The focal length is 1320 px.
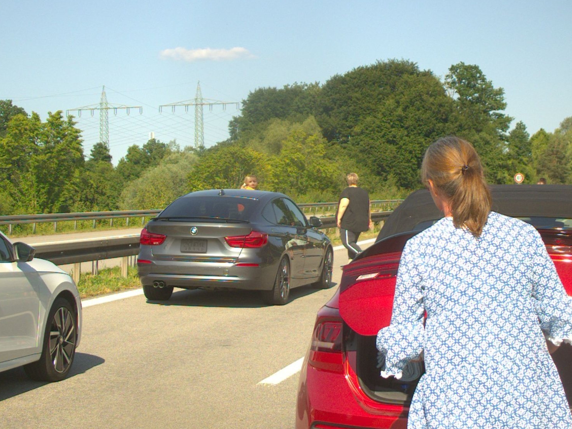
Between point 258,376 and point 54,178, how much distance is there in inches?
2534

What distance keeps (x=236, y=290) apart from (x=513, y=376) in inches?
518

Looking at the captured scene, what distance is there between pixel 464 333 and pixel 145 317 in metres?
11.3

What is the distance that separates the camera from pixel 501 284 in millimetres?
3947

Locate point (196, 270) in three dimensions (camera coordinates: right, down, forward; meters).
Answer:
(-1.09, 0.68, 16.15)

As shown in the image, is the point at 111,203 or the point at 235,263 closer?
the point at 235,263

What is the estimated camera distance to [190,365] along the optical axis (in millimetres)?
11419

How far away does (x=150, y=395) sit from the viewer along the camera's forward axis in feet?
31.4

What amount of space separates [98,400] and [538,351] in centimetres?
585

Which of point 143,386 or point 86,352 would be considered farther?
point 86,352

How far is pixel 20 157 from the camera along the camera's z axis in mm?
73826

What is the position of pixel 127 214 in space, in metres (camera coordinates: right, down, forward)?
(-6.86, -0.01, 57.11)

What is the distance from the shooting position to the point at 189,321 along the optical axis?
1472 cm

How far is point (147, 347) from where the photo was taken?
1240 centimetres

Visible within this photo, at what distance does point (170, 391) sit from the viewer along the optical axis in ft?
32.2

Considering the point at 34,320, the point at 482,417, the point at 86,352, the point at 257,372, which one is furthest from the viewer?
the point at 86,352

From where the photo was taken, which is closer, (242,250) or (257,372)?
(257,372)

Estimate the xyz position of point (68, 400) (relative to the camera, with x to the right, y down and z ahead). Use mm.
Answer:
(-1542, 1311, 9372)

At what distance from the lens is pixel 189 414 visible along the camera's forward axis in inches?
346

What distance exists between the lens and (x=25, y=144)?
2974 inches

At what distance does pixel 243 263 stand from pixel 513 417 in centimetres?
1232

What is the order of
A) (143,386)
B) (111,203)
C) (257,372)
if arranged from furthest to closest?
(111,203) → (257,372) → (143,386)

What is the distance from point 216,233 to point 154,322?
6.33 ft
